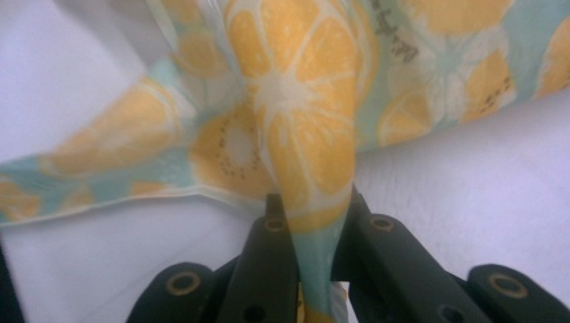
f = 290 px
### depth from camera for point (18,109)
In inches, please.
Relative to the camera, point (18,109) sits at a depth of 6 in.

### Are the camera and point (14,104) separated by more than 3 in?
yes

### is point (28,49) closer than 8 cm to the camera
no

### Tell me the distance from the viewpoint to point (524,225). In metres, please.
The distance from the camera to point (524,225) is 0.12 m.

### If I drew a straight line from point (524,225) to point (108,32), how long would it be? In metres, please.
From point (524,225) to point (108,32) it is 0.23 m.

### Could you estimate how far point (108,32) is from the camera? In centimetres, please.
Point (108,32) is at a depth of 16 cm.

